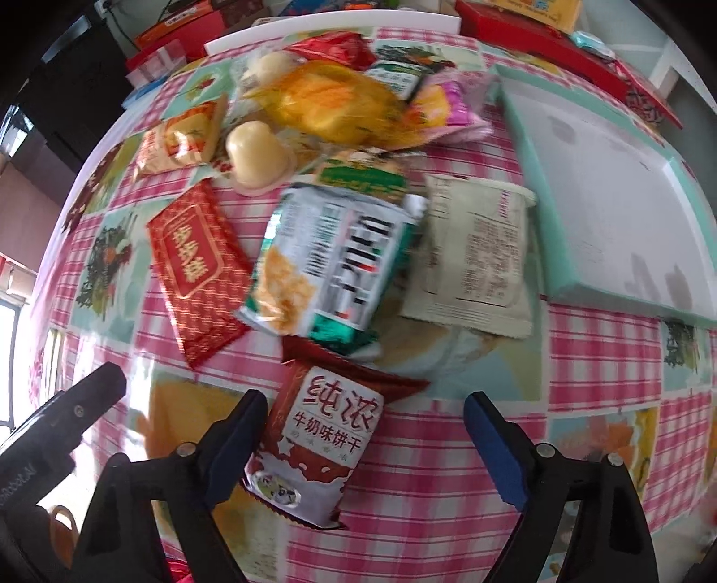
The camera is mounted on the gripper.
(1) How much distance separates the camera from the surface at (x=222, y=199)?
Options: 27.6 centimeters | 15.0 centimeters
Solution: 15.0 centimeters
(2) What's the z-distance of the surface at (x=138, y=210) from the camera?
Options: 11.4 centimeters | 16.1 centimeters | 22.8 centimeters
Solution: 16.1 centimeters
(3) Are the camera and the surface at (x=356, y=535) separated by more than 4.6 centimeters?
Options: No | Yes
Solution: Yes
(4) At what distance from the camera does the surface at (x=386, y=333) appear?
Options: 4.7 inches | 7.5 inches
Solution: 4.7 inches
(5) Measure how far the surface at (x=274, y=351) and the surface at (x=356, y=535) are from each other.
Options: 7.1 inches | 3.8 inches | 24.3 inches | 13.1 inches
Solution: 3.8 inches
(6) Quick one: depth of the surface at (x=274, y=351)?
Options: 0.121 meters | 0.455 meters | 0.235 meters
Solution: 0.121 meters
